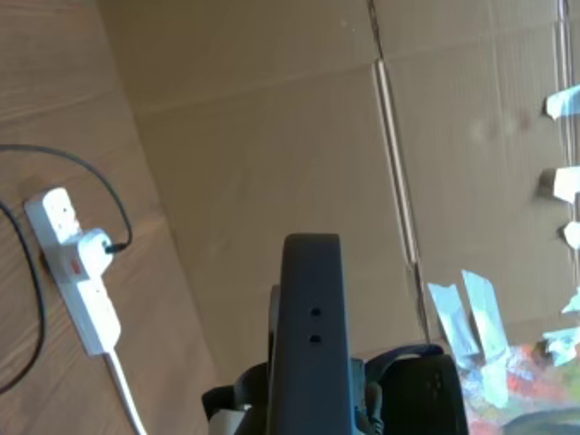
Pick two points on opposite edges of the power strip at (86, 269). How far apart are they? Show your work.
Physical size ≈ 20.2 cm
Edge pixels: (51, 191), (117, 339)
Apparent size = √((117 − 51)² + (339 − 191)²) = 162 px
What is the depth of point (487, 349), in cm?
112.3
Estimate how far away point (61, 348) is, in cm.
62.9
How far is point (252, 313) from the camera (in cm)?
110.7
